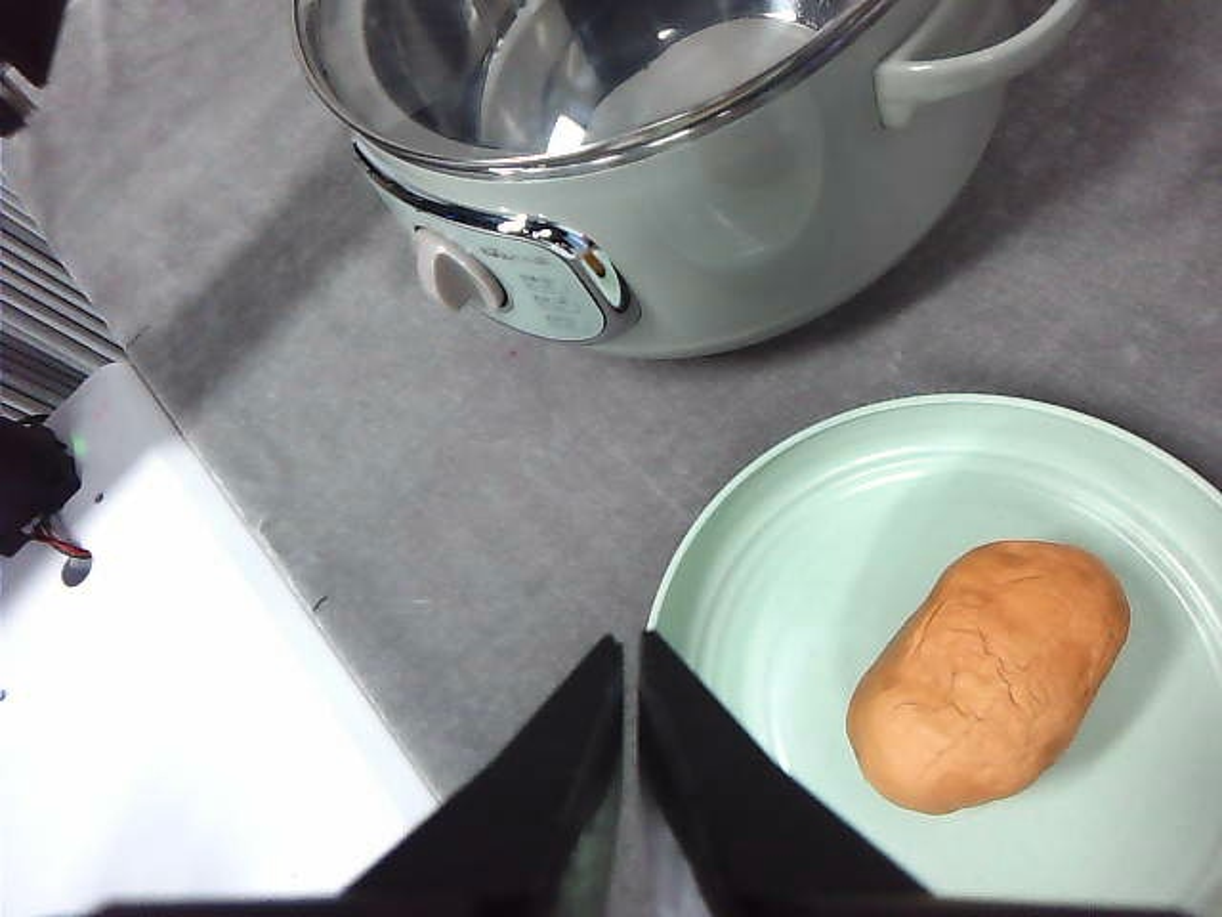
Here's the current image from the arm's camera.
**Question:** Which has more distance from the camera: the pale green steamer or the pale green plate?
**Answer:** The pale green plate.

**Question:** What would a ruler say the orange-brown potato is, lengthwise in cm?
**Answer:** 8.9 centimeters.

